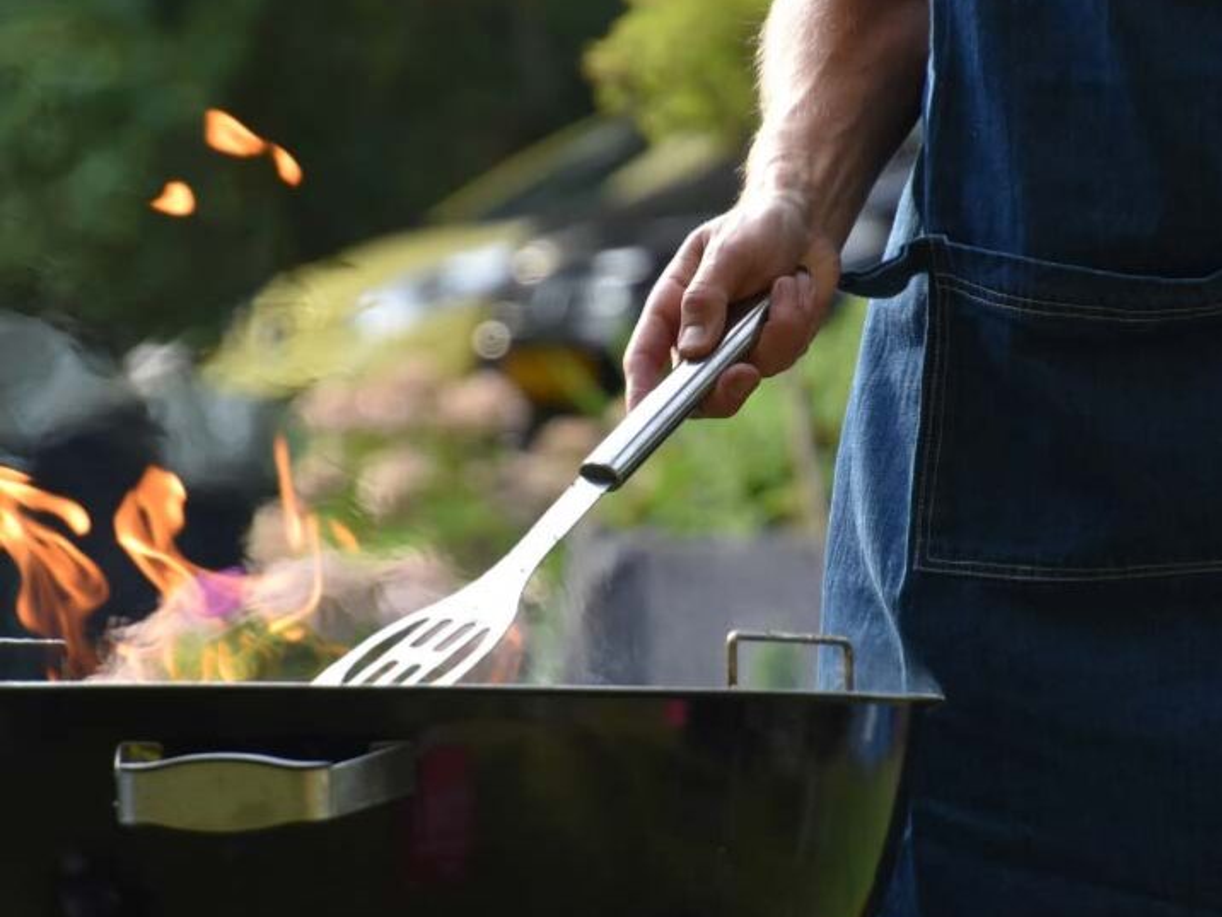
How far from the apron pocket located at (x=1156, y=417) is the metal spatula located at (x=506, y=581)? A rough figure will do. 0.4 meters
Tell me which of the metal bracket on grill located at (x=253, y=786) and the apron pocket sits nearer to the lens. the metal bracket on grill
